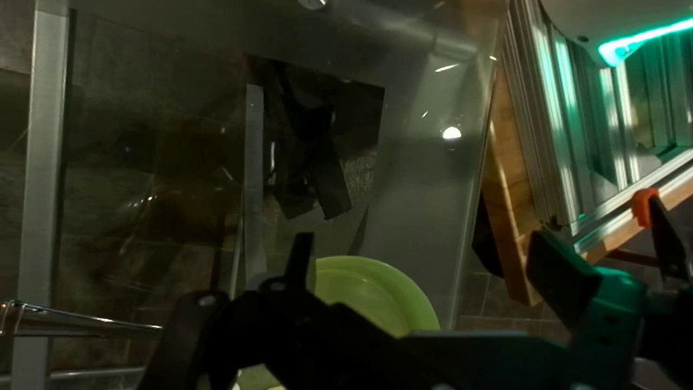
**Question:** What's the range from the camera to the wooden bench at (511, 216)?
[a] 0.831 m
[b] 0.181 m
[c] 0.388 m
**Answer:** c

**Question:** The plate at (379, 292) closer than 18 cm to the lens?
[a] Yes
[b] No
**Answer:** b

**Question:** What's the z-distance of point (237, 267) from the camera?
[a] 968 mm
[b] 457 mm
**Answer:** a

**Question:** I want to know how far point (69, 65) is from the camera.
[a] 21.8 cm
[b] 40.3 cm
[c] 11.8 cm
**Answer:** a

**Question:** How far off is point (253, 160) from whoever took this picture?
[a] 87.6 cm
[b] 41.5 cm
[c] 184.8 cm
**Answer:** a

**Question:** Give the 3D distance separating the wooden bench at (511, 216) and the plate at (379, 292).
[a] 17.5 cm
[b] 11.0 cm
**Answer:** a

